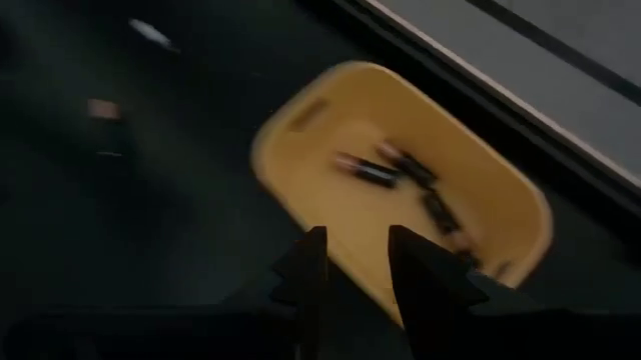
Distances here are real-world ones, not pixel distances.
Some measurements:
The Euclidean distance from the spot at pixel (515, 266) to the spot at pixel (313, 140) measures 14.7 centimetres.
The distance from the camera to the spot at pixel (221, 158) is 26.2 centimetres.
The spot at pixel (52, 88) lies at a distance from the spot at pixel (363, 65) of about 28.3 centimetres.
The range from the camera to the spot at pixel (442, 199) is 22.9 centimetres.
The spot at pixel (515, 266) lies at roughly 17.6 centimetres from the camera.
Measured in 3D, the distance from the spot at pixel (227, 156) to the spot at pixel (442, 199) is 16.7 centimetres.
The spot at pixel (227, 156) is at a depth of 26.2 centimetres.
